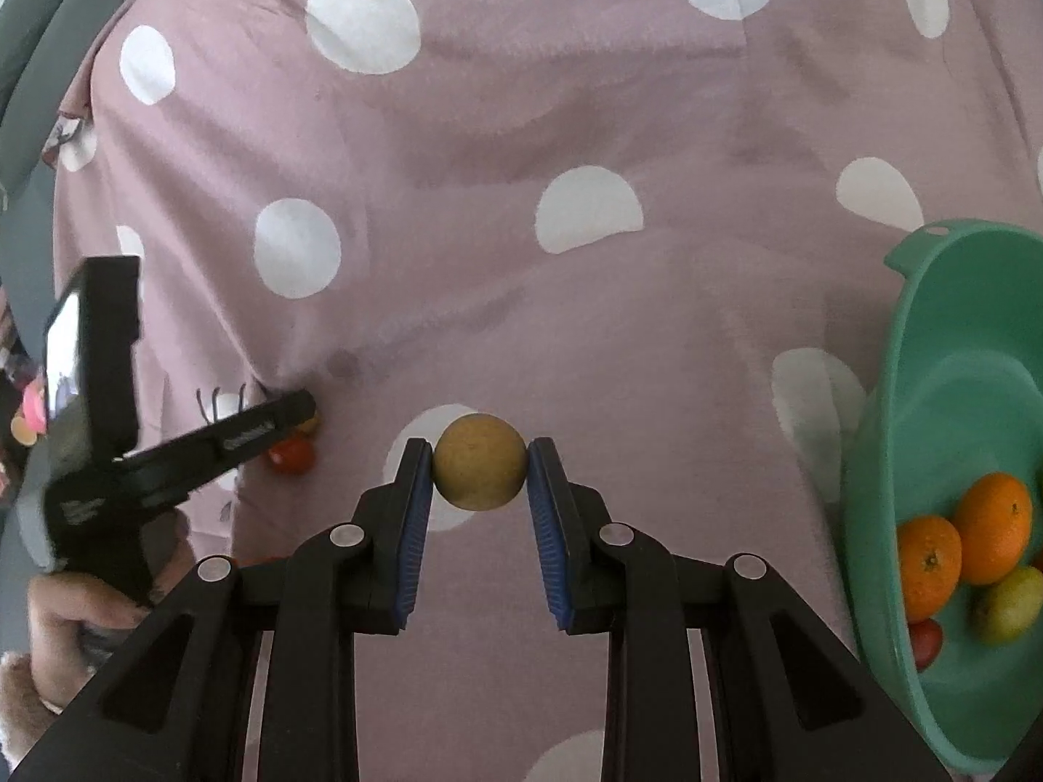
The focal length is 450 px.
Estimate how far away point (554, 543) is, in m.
0.08
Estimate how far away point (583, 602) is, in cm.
6.5
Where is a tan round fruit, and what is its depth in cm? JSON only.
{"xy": [480, 455], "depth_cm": 11.1}
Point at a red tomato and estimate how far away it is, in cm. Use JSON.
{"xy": [294, 455], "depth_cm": 25.3}
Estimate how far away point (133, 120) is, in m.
0.25
